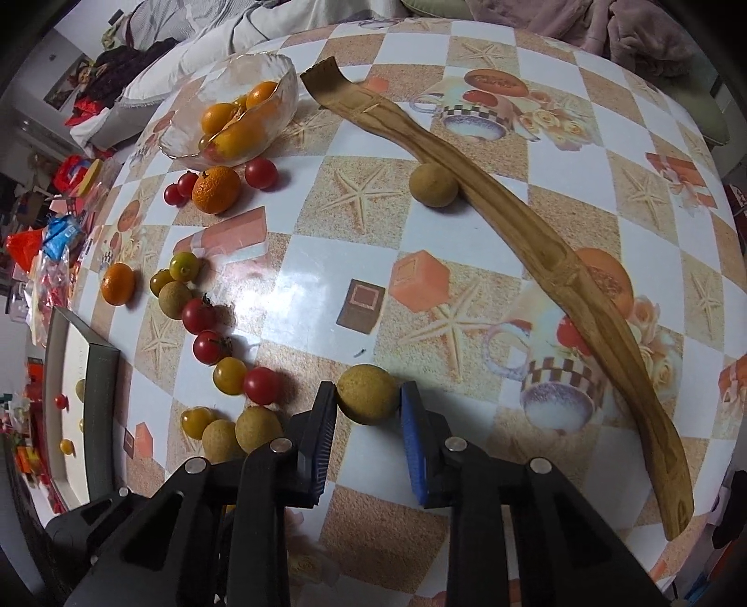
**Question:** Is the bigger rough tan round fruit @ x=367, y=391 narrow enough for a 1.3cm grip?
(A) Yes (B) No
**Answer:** B

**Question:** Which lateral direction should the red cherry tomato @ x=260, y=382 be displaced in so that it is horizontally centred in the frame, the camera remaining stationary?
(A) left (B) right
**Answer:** B

